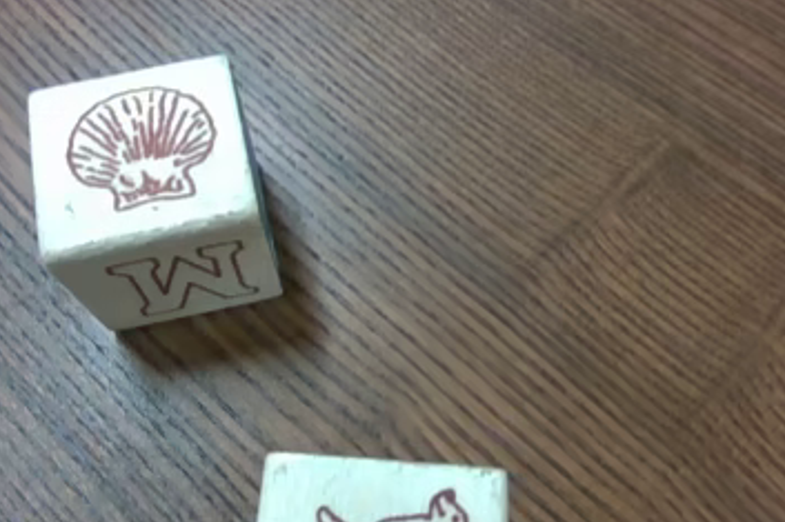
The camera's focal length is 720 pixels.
Query: Planning a pinch grasp on the shell drawing: how wide is it? Answer in a sentence.
Result: I'd put it at 0.8 inches.
